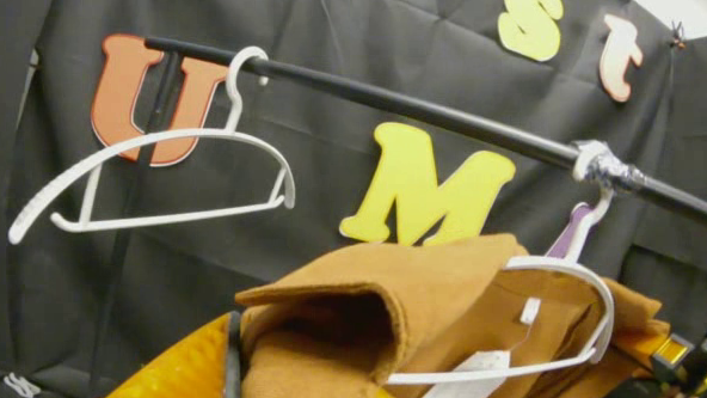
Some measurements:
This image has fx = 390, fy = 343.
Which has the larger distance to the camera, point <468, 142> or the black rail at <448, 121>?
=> point <468, 142>
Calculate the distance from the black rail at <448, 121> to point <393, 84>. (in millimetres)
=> 551
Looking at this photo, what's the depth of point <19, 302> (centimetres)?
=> 70.6
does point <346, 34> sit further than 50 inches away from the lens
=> No
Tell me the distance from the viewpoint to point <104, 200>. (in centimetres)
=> 72.0
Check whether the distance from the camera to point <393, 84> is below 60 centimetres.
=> No
